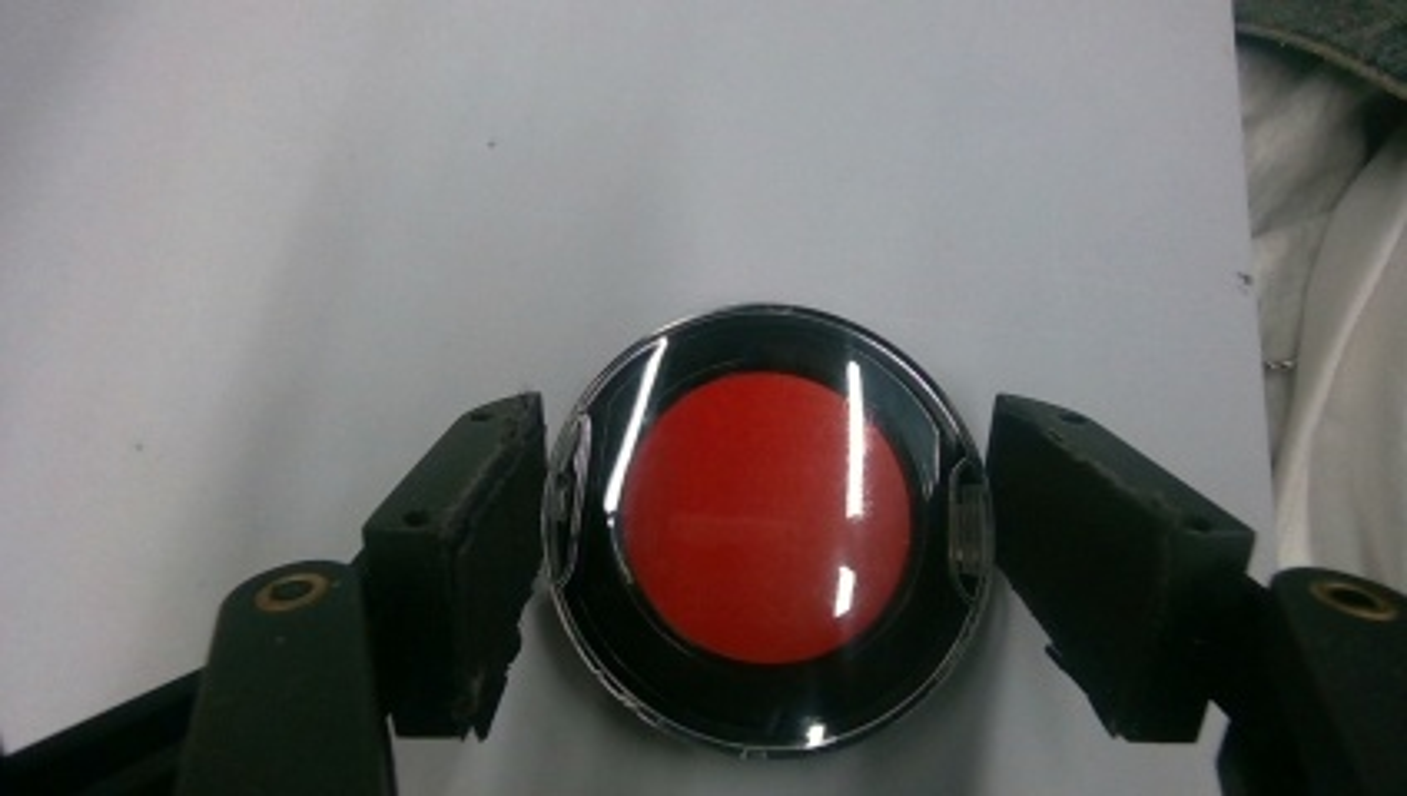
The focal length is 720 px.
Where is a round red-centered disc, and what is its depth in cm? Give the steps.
Position in the image: (764, 519)
Edges: (618, 517), (910, 517)
Size in pixels = 910 - 618 = 292 px
Physical size ≈ 3.4 cm
Depth = focal length × physical size / size in pixels = 720 × 3.4 / 292 = 8.4 cm
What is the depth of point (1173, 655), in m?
0.07
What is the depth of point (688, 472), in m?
0.09
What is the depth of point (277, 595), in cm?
6.5
